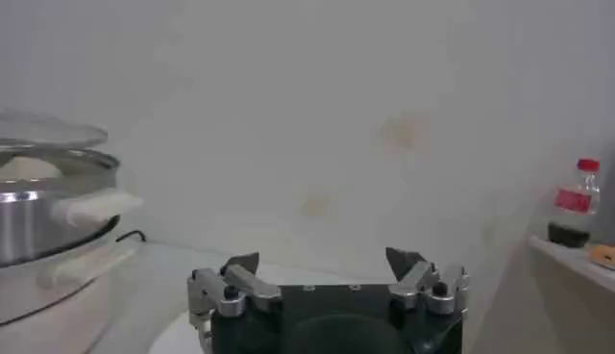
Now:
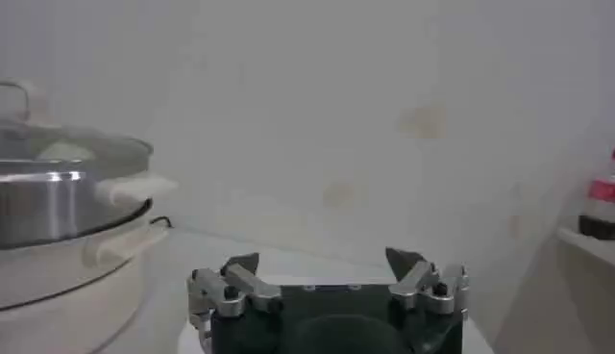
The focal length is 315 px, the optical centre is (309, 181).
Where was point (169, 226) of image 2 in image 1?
[143, 240]
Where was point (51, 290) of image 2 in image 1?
[1, 318]
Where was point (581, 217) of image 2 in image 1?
[550, 226]
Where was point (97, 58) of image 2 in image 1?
[68, 68]
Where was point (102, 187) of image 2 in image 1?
[59, 207]
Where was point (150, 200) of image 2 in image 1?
[117, 217]
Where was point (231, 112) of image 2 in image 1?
[206, 123]
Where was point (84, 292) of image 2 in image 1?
[40, 317]
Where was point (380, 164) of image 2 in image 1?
[356, 175]
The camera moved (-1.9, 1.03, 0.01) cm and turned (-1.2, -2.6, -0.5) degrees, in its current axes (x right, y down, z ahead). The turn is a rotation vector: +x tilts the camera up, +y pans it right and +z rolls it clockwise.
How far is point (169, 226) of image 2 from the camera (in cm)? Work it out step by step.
In image 1: (143, 240)
Lens distortion: small
Corrected for the turn = (143, 240) rotated by (1.2, 2.6, 0.5) degrees = (161, 231)
Shift in x = 161 - 169 = -8 px, too small to triangulate
Depth ≈ 71.1 cm
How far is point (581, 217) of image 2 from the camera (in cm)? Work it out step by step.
In image 1: (550, 226)
Lens distortion: small
Corrected for the turn = (550, 226) rotated by (1.2, 2.6, 0.5) degrees = (572, 223)
Shift in x = 572 - 581 = -9 px, too small to triangulate
Depth ≈ 58.4 cm
